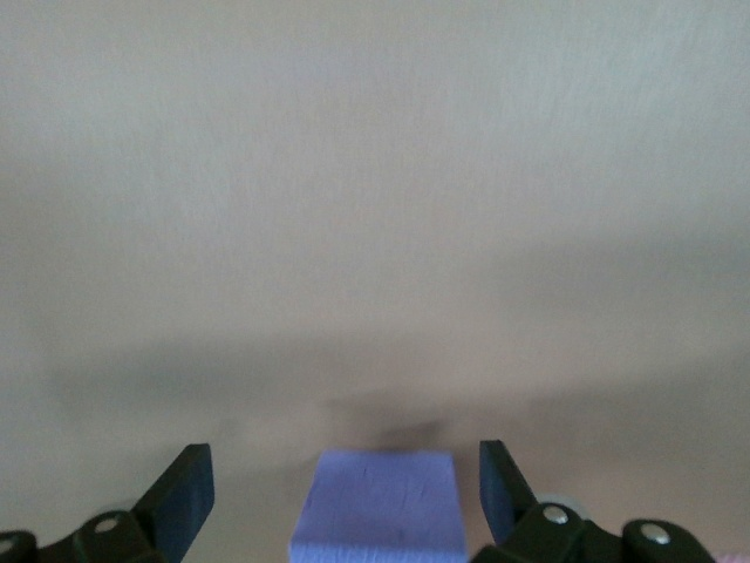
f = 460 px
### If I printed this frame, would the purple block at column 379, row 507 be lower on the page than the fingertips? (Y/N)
Y

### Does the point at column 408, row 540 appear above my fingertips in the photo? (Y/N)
N

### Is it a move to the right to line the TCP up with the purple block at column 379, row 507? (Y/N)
Y

